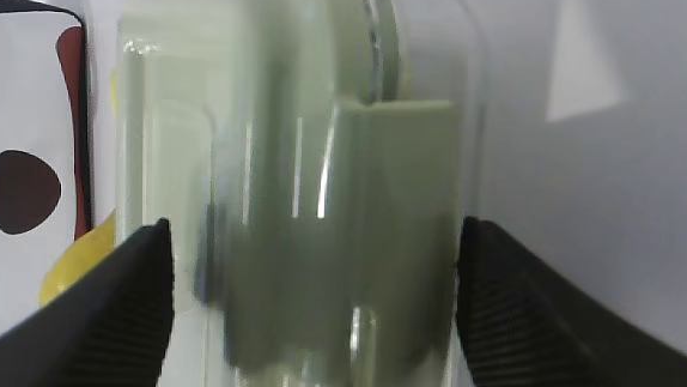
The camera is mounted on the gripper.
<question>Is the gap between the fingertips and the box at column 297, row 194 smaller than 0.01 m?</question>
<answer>No</answer>
